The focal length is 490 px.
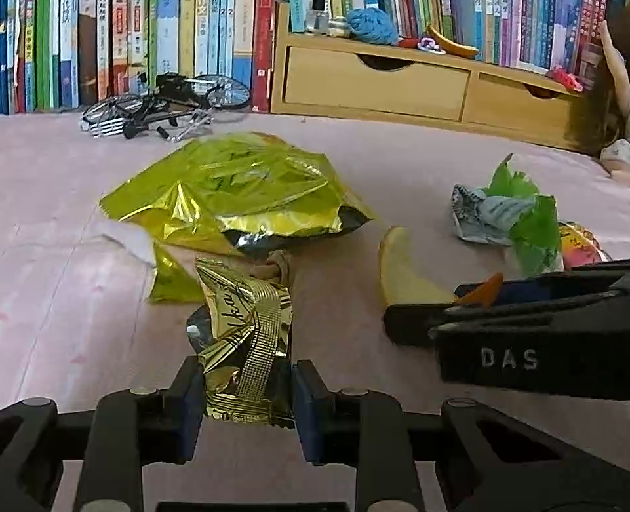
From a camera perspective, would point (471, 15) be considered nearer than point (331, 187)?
No

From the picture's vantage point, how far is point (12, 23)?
0.422 metres

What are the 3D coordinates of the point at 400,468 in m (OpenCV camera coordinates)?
(0.014, 0.034, 0.073)

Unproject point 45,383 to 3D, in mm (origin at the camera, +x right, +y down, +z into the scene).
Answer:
(-107, 52, 171)

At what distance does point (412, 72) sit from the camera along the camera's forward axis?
560mm

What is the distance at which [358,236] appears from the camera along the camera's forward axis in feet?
1.021

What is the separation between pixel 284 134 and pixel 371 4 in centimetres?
24.7

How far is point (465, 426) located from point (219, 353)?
3.54 inches

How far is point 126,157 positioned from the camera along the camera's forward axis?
377 mm

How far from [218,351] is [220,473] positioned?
0.044 meters

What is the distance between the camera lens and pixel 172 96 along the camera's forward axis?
0.489 m

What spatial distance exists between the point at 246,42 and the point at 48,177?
299mm

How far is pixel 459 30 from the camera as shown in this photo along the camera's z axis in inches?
23.10

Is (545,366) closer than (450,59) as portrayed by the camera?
Yes

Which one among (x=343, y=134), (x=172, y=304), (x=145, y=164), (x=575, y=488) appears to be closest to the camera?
(x=575, y=488)

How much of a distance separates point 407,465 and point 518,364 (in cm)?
8.1

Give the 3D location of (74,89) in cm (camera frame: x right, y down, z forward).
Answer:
(-27.8, -19.8, 50.5)

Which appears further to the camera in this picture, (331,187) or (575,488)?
(331,187)

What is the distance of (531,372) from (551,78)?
61.3 cm

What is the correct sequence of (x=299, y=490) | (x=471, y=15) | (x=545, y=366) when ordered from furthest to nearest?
(x=471, y=15) → (x=299, y=490) → (x=545, y=366)

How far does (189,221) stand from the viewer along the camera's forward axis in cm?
24.0

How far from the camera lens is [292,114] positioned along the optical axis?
1.839 feet

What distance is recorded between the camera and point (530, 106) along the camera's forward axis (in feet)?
2.000
